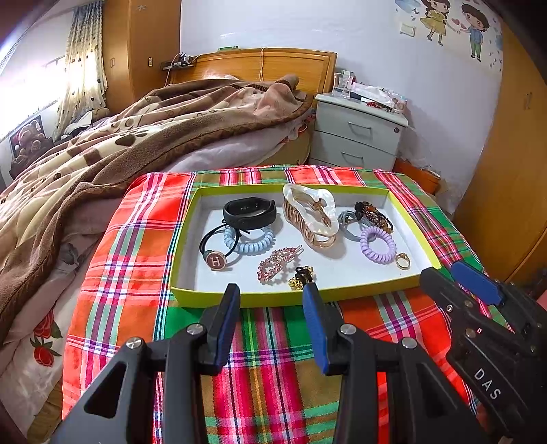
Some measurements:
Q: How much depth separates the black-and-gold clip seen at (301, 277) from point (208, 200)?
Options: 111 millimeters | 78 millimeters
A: 78 millimeters
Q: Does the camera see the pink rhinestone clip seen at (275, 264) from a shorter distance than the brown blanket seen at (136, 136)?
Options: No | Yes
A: Yes
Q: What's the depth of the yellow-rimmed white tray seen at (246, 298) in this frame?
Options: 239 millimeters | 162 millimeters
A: 162 millimeters
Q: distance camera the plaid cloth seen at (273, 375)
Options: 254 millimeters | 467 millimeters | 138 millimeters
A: 138 millimeters
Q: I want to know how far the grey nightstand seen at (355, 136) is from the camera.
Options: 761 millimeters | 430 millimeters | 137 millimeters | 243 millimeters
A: 761 millimeters
